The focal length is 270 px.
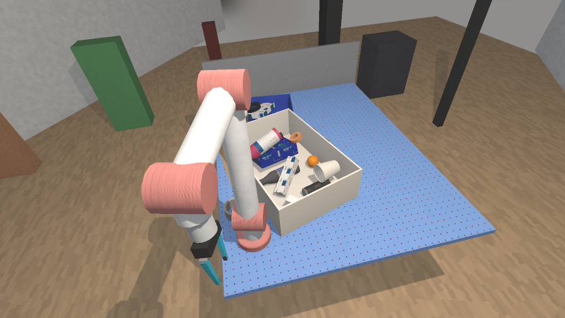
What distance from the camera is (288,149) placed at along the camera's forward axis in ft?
4.527

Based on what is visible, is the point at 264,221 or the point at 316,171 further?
the point at 316,171

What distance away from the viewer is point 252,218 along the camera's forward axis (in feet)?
3.179

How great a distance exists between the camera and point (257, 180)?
1112mm

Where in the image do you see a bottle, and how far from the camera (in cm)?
(265, 143), 130.6 cm

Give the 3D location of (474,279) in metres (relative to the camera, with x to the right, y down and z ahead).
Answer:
(1.160, 0.726, 1.645)

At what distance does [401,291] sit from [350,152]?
2.944 feet

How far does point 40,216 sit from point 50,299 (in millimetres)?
833

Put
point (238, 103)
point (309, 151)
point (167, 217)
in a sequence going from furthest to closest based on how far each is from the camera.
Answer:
point (167, 217) > point (309, 151) > point (238, 103)

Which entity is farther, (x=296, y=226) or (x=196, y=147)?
(x=296, y=226)

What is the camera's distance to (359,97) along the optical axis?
1.924 m

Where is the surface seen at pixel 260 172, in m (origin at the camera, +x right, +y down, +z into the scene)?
(-0.114, 0.069, 1.391)

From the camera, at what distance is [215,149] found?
1.964 ft

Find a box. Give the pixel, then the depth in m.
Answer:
[286,176], 1.251 m

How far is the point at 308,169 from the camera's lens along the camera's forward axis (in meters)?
1.389

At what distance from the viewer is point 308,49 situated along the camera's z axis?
1.864 metres

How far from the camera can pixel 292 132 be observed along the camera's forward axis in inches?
62.68

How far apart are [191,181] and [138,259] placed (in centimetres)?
172.0

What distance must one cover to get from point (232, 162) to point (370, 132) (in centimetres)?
105.2
